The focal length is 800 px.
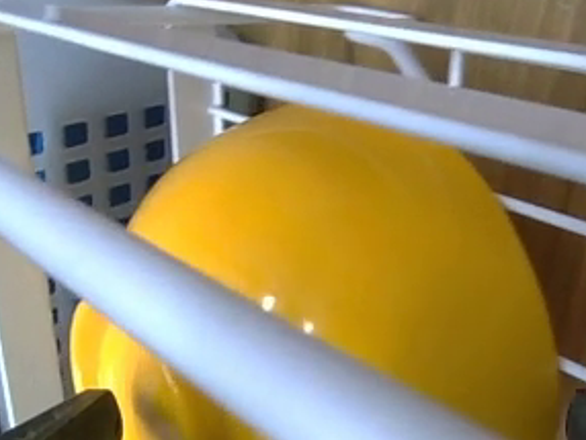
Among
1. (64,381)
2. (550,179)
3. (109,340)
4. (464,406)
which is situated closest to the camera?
(464,406)

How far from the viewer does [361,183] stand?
0.141 m

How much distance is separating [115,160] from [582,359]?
5.54 inches

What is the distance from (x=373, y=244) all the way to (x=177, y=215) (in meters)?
0.042

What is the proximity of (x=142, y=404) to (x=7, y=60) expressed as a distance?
8.8 cm

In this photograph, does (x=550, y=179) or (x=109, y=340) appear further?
(x=550, y=179)

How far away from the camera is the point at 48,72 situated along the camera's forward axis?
21.1cm

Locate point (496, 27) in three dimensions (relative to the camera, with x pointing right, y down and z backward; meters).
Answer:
(0.050, -0.047, -0.197)

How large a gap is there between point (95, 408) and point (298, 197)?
50 mm

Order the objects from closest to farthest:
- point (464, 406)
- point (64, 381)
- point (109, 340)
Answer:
point (464, 406) < point (109, 340) < point (64, 381)

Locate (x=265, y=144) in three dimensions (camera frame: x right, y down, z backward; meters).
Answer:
(-0.005, -0.014, -0.157)

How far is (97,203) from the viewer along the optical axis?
0.239 m

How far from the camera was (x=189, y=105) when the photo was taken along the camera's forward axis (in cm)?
21.8

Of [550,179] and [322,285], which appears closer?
[322,285]

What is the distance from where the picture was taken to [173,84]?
21.5cm

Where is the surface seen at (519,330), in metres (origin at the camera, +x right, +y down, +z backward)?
(0.040, 0.020, -0.139)

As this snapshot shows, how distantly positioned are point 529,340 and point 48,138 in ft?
0.455

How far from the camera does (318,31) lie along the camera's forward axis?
0.822 ft

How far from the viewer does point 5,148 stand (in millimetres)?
192

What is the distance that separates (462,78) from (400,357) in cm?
9.9

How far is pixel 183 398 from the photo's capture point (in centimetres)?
13.4

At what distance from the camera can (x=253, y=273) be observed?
13.8 cm
